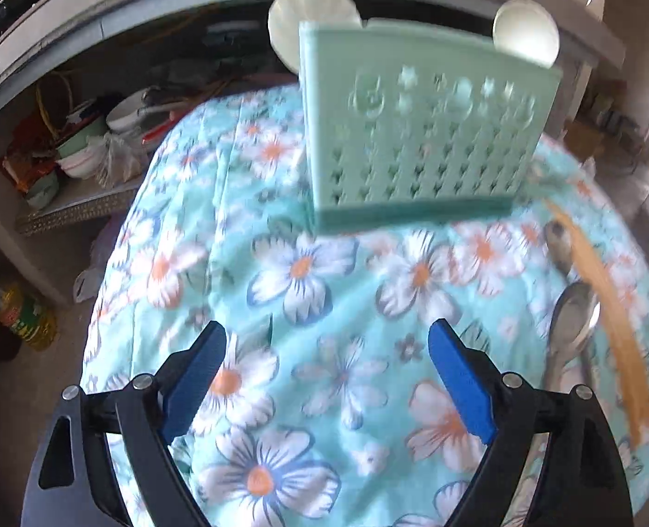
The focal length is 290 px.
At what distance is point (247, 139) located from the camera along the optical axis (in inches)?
10.70

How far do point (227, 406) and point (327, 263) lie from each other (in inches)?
4.20

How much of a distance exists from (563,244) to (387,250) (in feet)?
0.544

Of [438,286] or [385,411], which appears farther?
[438,286]

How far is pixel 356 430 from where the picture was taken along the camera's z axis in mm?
126

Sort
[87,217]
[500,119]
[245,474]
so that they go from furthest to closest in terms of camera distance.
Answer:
[87,217], [500,119], [245,474]

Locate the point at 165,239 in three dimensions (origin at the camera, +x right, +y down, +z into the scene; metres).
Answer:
(-0.121, -0.017, 0.191)

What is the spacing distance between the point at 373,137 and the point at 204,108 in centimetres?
29.2

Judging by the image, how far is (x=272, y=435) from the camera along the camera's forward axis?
0.402 feet

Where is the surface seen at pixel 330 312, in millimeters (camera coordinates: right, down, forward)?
(4, 28, 164)

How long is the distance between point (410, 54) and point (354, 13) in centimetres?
7.7

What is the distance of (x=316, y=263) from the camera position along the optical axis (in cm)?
18.3

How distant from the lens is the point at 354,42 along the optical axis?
10.6 centimetres

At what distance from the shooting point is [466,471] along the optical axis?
10.6cm

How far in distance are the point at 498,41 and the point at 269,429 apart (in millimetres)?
302

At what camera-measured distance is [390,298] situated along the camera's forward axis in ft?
0.555

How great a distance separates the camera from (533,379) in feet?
0.436

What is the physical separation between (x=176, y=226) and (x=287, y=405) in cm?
15.4

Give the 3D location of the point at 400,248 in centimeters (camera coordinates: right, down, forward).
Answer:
(5.2, -1.0, 19.1)

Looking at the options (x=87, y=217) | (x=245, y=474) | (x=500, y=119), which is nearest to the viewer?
(x=245, y=474)

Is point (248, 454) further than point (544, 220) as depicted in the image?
No

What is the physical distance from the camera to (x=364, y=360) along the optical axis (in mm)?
148

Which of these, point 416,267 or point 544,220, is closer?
point 416,267
